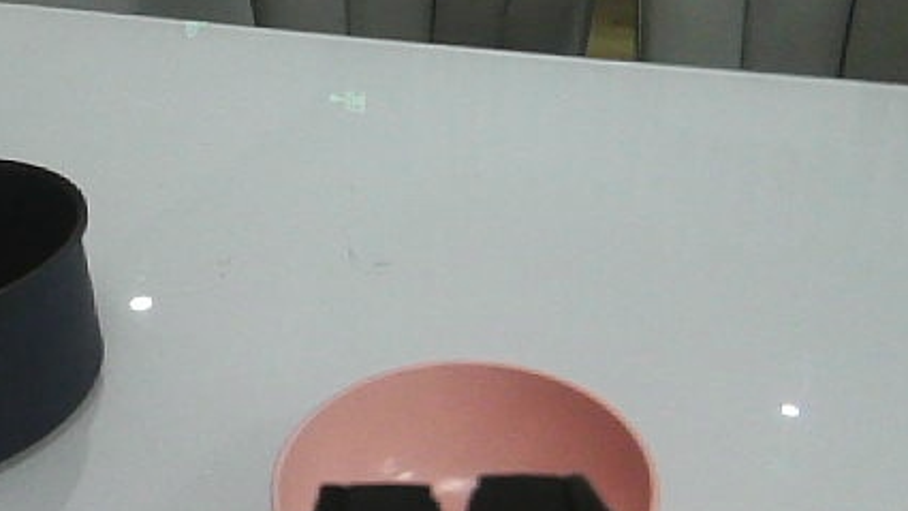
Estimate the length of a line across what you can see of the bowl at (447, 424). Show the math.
True span ≈ 13.0 cm
Opposite edges: (280, 457), (648, 457)
Apparent span = 648 − 280 = 368 px
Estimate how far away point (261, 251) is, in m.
0.628
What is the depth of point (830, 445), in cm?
46.8
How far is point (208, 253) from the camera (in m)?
0.626
